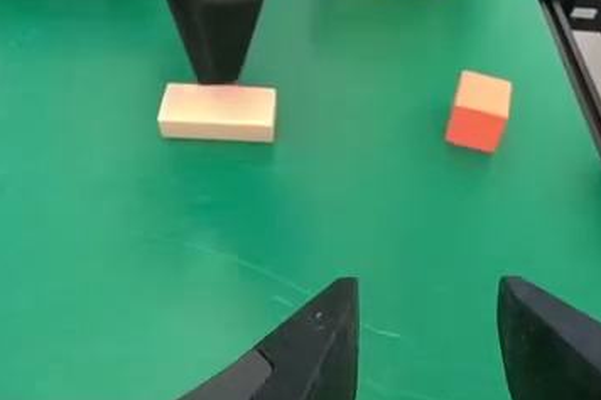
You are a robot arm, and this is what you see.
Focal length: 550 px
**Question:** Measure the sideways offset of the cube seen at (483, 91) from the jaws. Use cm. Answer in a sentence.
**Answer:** The lateral shift required before the jaws line up with the cube seen at (483, 91) is 4.7 centimetres right.

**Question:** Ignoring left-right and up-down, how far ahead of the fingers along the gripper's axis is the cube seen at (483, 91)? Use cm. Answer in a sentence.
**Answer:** The approach depth from the fingertips to the cube seen at (483, 91) is about 21.0 centimetres.

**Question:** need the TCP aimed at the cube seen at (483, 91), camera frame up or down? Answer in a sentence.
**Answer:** Seen from the hand camera, aiming at the cube seen at (483, 91) calls for a shift up.

